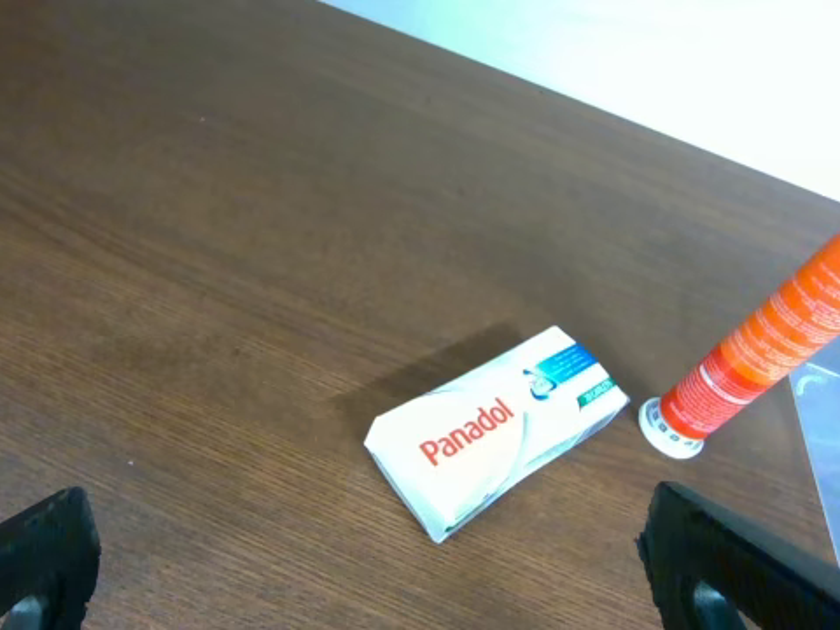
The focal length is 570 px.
From this photo, how wide is the white-and-blue Panadol carton at 457,445?
A) 5 centimetres
B) 10 centimetres
A) 5 centimetres
how far away is the white-and-blue Panadol carton at 457,445 from the camera in this shot
A) 33 centimetres
B) 23 centimetres
B) 23 centimetres
